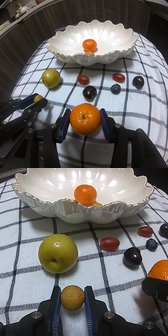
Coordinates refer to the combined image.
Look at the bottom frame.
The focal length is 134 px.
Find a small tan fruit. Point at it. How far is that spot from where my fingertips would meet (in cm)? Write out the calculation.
Where the fingertips would meet: pixel (71, 291), depth ≈ 13.1 cm
Small tan fruit: pixel (72, 298), depth ≈ 10.8 cm
Ahead = object depth - fingertip depth = 10.8 - 13.1 = -2.3 cm
Right of the fingertips ≈ 0.1 cm
Down from the fingertips ≈ 0.0 cm
Straight-line distance = sqrt(ahead^2 + right^2 + down^2) = sqrt((-2.3)^2 + 0.1^2 + 0.0^2) = 2.3 cm
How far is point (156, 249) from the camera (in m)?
0.19
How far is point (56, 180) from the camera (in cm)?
31.0
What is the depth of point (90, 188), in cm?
23.2
